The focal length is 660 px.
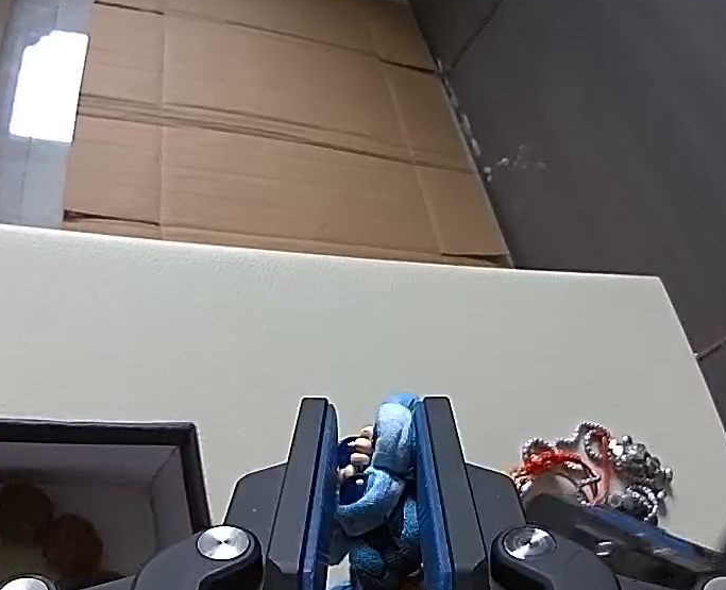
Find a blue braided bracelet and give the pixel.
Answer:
(382, 493)

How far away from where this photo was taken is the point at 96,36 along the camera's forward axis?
911mm

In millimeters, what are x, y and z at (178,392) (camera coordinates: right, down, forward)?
(-67, 36, 229)

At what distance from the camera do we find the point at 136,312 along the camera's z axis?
23.7 centimetres

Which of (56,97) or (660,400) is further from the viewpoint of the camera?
(56,97)

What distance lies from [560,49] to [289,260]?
85.0 cm

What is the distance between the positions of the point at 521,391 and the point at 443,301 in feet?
0.188

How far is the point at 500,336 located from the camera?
31.6 cm

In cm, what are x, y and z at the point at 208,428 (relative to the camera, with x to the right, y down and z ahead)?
(-5.5, 4.9, 22.8)

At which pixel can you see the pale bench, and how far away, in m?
(174, 329), 0.241 m

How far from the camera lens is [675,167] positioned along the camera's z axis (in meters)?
0.772

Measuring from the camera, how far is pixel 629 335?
0.361 m

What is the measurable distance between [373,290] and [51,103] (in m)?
0.724

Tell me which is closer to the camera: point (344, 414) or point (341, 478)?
point (341, 478)

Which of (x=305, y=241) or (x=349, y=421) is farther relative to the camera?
(x=305, y=241)

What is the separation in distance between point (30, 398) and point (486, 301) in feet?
0.709

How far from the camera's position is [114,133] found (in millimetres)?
834

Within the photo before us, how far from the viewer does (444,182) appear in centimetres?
108.2

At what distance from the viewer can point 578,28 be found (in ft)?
3.021
